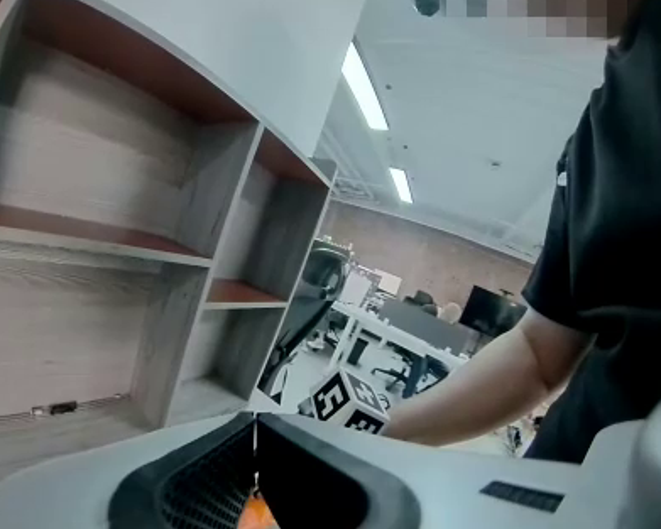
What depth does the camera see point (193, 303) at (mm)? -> Point (193, 303) sits about 330 millimetres away.
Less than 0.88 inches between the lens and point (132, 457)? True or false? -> False.
